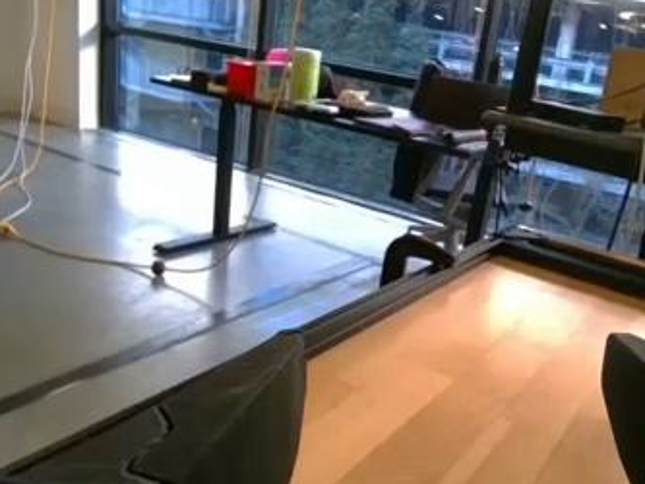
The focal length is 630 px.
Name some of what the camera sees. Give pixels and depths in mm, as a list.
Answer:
- table (454, 421): 438 mm

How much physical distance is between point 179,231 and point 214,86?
0.845 meters

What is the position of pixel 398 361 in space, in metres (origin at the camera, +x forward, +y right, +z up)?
(0.513, 0.063, -0.098)

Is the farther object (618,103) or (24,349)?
(24,349)

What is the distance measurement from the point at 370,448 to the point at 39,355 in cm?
183.9

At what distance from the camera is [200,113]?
449.4 centimetres

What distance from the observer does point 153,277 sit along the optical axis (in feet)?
8.591

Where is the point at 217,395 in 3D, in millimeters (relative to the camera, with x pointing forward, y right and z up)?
(80, -13, -19)

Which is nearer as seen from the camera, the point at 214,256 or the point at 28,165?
the point at 214,256

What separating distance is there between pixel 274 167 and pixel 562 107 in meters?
3.030

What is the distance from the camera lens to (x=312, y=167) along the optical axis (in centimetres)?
384.3

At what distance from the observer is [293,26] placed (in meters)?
3.751

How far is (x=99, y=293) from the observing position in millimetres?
2440

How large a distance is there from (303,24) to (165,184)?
126.0cm

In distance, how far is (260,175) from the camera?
3.812 meters

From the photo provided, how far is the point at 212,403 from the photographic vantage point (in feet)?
0.253

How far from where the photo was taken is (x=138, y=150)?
457.1 centimetres

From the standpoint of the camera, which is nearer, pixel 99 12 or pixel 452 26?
pixel 452 26
